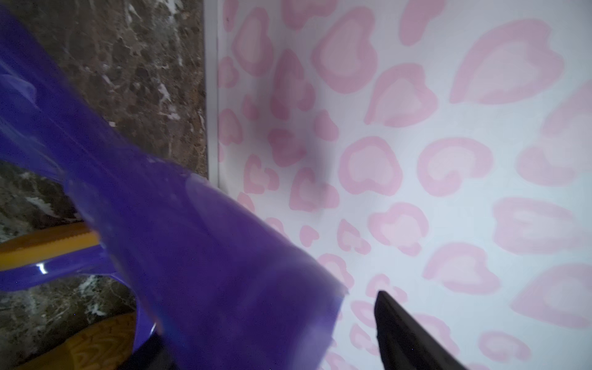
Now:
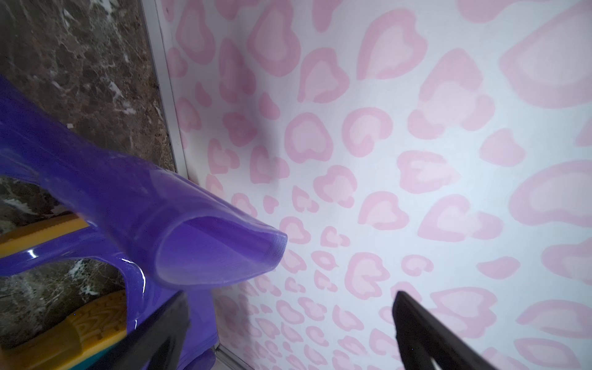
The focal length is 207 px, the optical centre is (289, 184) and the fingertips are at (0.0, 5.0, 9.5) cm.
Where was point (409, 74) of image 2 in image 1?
[529, 101]
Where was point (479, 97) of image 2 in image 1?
out of view
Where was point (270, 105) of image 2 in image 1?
[328, 124]
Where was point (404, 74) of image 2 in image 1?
[521, 100]
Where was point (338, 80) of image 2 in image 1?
[422, 102]
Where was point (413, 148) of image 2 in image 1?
[520, 195]
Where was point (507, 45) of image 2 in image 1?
out of view
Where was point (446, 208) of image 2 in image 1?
[562, 279]
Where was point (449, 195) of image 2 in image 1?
[569, 262]
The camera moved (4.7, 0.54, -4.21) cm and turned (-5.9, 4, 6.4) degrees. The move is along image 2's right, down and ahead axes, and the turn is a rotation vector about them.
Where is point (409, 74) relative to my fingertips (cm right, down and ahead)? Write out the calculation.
Match in image 1: (529, 101)
Lens distortion: small
Without the rotation = (529, 101) rotated by (5.9, -4, -6.4) degrees = (498, 57)
Parallax in x = 498 - 409 = 89 px
Pixels from centre = 498 - 289 = 209 px
Depth = (focal length · move right - pixels from centre · move ahead) / parallax = (207 · 4.7 - 209 · (-4.21)) / 89 = (972.9 - (-879.89)) / 89 = 1852.79 / 89 = 20.8 cm
Right of the camera ≈ 12.2 cm
Down from the camera ≈ -10.4 cm
Offset = (right, down, depth) - fingertips = (12.2, -10.4, 20.8) - (0.0, 5.0, 9.5) = (12.2, -15.4, 11.3) cm
Would closing now pinch that exact spot? no
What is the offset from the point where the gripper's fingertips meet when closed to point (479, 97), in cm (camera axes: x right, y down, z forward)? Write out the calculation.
Match in image 1: out of view, so can't triangulate
Estimated depth ≈ 19.3 cm
Right of the camera ≈ 17.8 cm
Down from the camera ≈ -7.7 cm
Offset = (right, down, depth) - fingertips = (17.8, -7.7, 19.3) - (0.0, 5.0, 9.5) = (17.8, -12.7, 9.8) cm
Would closing now pinch that exact spot? no
